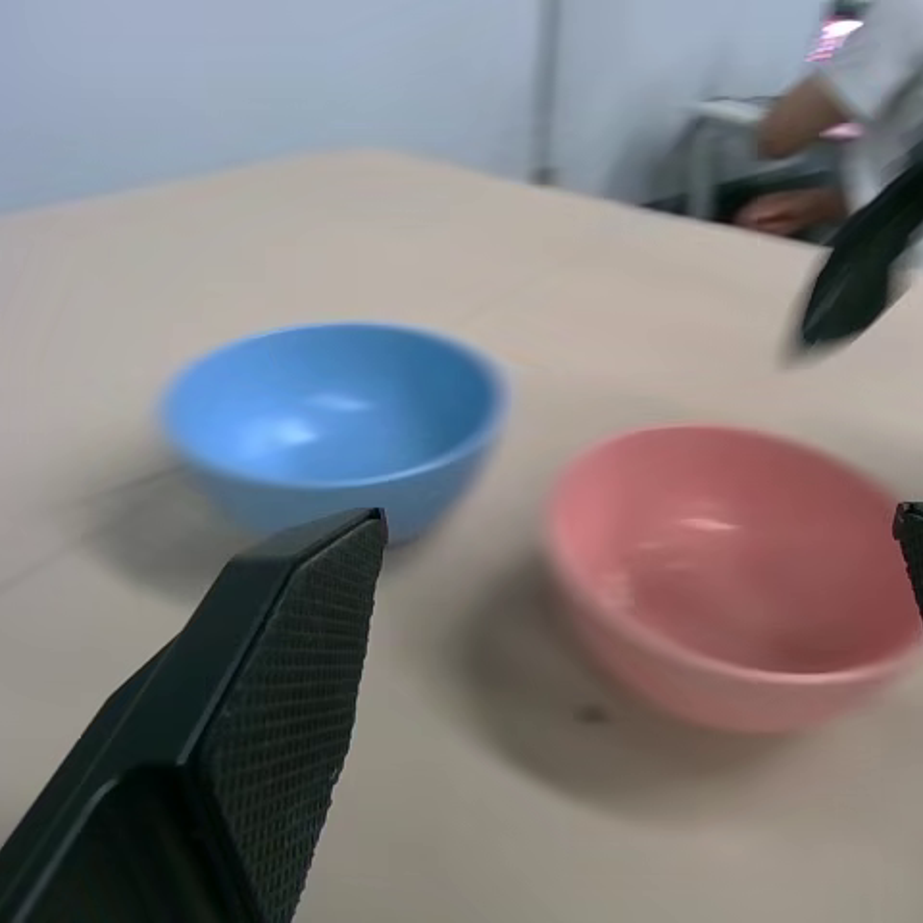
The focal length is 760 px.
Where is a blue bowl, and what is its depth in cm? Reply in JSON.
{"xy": [333, 412], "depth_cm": 36.0}
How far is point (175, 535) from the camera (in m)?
0.306
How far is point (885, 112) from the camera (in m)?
1.021
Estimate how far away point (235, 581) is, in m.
0.073
